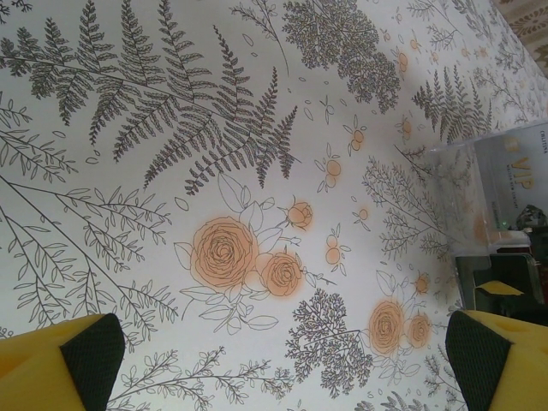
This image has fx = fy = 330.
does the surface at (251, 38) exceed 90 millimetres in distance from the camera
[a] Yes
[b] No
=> [a] Yes
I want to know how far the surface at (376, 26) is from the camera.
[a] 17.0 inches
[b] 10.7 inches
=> [b] 10.7 inches
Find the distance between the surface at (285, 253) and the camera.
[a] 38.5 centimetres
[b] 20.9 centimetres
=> [b] 20.9 centimetres
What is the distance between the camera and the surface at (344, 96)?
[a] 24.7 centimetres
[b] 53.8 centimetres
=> [a] 24.7 centimetres
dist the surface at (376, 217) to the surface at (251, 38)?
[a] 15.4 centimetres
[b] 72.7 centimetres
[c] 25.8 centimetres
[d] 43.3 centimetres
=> [a] 15.4 centimetres
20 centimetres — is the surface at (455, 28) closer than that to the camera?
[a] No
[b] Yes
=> [a] No
